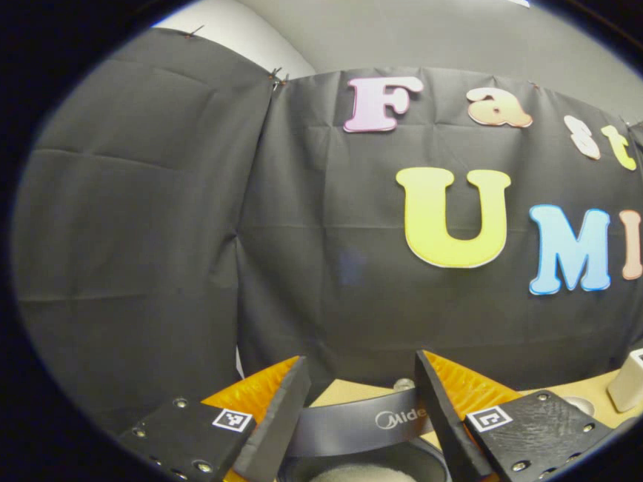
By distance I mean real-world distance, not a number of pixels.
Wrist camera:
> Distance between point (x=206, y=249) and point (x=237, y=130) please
534 mm
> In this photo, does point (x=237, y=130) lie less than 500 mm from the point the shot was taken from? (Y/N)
N
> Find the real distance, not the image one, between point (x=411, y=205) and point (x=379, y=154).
240 mm
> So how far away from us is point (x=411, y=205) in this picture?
663 mm
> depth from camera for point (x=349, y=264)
715 mm
